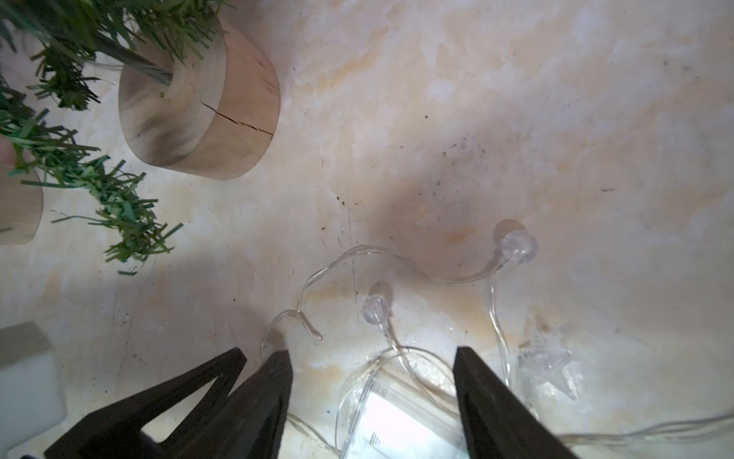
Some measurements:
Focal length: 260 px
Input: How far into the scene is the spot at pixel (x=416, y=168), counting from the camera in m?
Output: 0.168 m.
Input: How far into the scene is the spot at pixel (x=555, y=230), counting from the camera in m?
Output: 0.140 m.
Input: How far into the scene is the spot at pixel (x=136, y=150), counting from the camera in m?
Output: 0.185 m.
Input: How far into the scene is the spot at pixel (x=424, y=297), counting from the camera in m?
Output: 0.162 m.
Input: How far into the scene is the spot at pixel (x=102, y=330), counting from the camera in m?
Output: 0.271 m.
